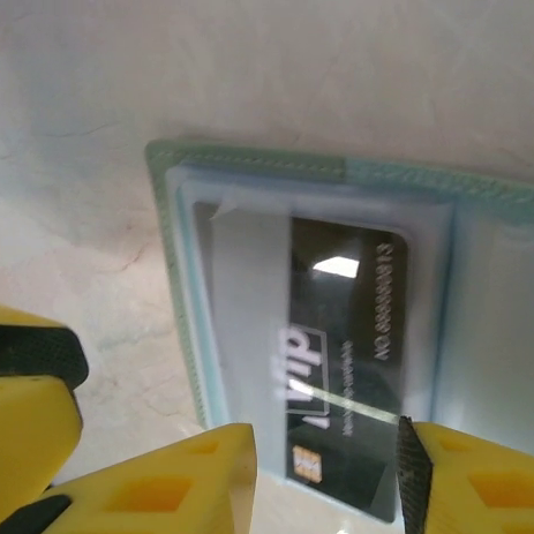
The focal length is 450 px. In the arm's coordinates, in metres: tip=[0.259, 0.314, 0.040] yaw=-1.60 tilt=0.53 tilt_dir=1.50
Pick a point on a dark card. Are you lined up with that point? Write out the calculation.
Dark card: at (355, 331)
Spot straight below the gripper: (365, 397)
Gap right in the picture ≈ -0.002 m
Gap up in the picture ≈ 0.018 m
Picture right, in the arm's axes = (cos(yaw), sin(yaw)) = (cos(-1.60), sin(-1.60)) = (-0.029, -1.000)
Picture up, in the arm's axes = (-sin(yaw), cos(yaw)) = (1.000, -0.029)
Move = gap right × picture right + gap up × picture up = -0.002 × (-0.029, -1.000) + 0.018 × (1.000, -0.029) = (0.018, 0.001) m
Goal = tip + move = (0.259, 0.314) + (0.018, 0.001) = (0.277, 0.315) m
Length of the move = √(0.018² + 0.001²) = 0.018 m
Lined up (within 0.02 m)? 0.018 < 0.02, so yes
